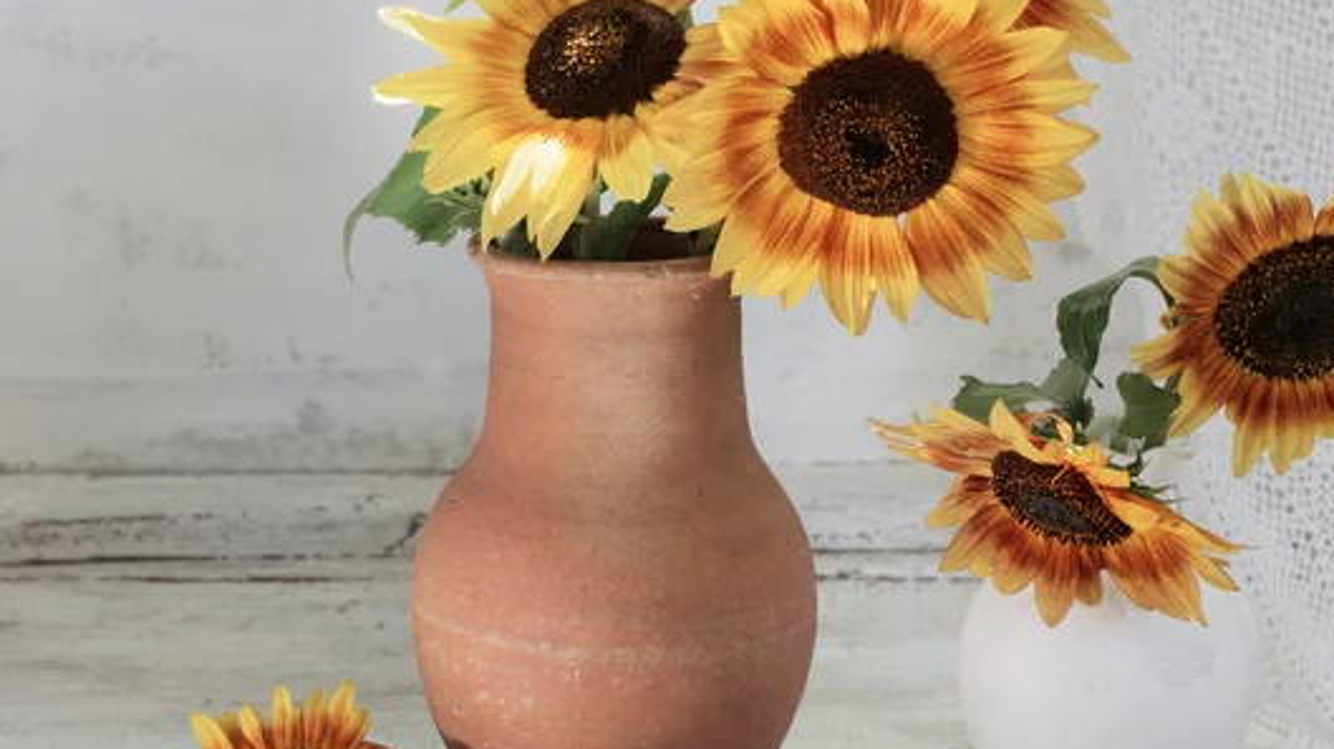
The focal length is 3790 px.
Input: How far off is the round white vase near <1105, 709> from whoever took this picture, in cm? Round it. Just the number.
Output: 144
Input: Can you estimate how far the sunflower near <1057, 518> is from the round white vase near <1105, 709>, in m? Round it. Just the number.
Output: 0.09
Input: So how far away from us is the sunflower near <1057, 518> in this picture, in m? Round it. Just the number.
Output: 1.39
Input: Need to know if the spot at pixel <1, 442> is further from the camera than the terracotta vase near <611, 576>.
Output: yes
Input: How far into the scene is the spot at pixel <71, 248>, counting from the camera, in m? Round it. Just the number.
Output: 1.84
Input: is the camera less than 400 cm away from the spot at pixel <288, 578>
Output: yes
